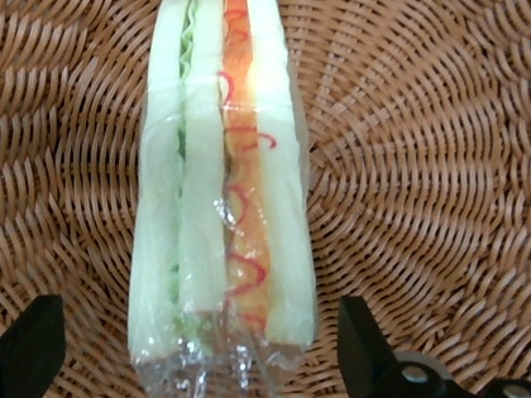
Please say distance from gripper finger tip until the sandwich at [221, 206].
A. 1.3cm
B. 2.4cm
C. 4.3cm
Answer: C
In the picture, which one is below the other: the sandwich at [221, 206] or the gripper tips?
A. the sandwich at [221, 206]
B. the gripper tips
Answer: B
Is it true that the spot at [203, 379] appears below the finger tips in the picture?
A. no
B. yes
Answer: B
